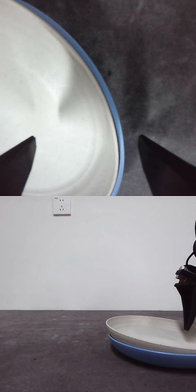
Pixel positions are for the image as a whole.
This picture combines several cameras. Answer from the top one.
Query: how far is the white plate at (x=14, y=102) off the gripper line vertically in the hand cam
Result: up by 0.011 meters
Query: Determine if the end effector, advanced 0.08 meters along its pointing direction, would still be short of the white plate at (x=14, y=102).
Result: no
Query: How far laterally do the gripper fingers have to travel to be aligned with the white plate at (x=14, y=102)?
Result: left by 0.062 meters
